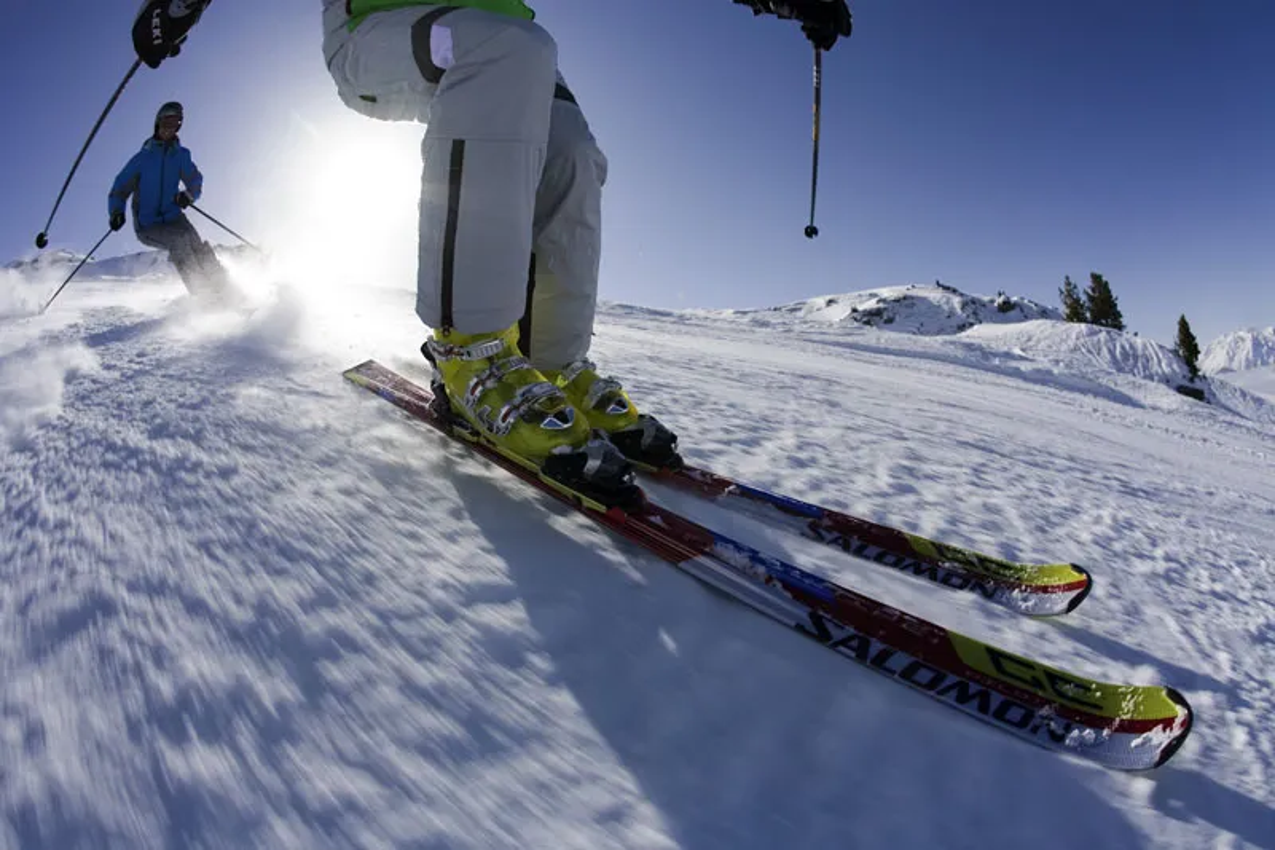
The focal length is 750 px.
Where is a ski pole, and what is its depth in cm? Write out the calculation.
Pixel: (815, 163)
Edge pixels: (812, 238), (819, 50)
Apparent size = sqrt((819 - 812)^2 + (238 - 50)^2) = 188 px
True size ≈ 88.5 cm
Distance = focal length * true size / apparent size = 750 * 88.5 / 188 = 353.1 cm
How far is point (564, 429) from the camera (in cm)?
200.4
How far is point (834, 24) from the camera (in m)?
2.83
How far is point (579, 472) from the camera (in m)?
1.93
